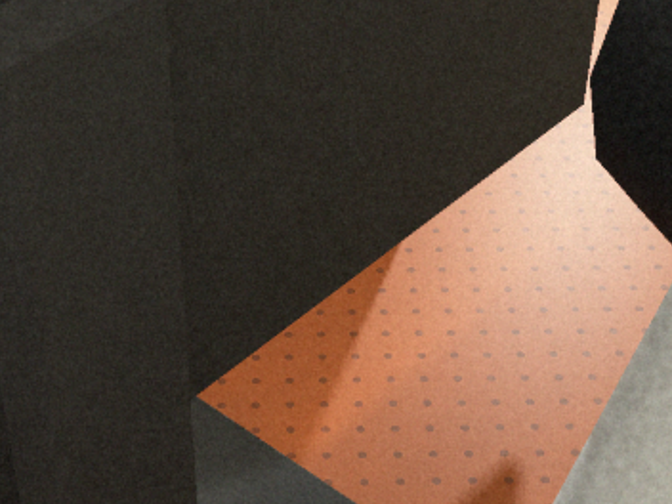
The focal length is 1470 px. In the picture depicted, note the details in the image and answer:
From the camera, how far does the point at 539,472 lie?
631 mm

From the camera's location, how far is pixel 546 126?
0.667 meters

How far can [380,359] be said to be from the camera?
68.3 cm

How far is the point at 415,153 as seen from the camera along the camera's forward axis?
1.916 feet

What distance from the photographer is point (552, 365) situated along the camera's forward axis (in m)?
0.682
